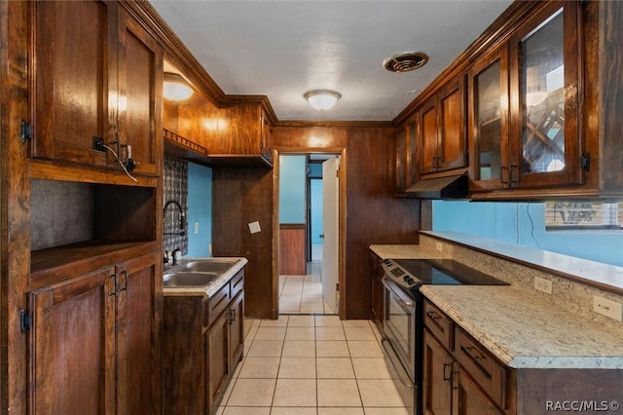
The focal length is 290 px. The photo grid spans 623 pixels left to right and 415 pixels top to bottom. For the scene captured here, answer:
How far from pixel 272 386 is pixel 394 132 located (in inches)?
116

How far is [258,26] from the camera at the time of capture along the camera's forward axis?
5.17 ft

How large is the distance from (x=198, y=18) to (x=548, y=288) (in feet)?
7.72

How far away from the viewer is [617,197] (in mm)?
1118

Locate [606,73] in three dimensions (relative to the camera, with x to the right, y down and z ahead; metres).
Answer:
(1.10, -0.50, 1.06)

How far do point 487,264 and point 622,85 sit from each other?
4.47 ft

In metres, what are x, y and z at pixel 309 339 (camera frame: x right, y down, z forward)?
(-0.03, 1.38, 2.98)

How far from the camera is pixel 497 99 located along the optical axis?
163cm

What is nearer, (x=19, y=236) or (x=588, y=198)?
(x=19, y=236)

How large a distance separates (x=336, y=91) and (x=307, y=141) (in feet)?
3.40

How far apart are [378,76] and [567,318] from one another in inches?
74.2

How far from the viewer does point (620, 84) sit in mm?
1064

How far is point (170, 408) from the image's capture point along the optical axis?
1710 millimetres

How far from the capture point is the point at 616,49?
3.49ft

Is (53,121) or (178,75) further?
(178,75)

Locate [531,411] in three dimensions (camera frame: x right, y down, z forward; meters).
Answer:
(0.78, 0.72, 1.01)

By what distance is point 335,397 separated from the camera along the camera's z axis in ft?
6.92

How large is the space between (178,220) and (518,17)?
8.90 ft

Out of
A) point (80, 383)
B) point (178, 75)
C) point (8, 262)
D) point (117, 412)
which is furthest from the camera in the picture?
point (178, 75)

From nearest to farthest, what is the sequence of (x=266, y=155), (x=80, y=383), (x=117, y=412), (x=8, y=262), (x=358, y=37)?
(x=8, y=262) < (x=80, y=383) < (x=117, y=412) < (x=358, y=37) < (x=266, y=155)

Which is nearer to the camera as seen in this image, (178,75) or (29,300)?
(29,300)

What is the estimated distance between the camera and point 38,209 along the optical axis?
1.26 m

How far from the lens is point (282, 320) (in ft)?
11.3
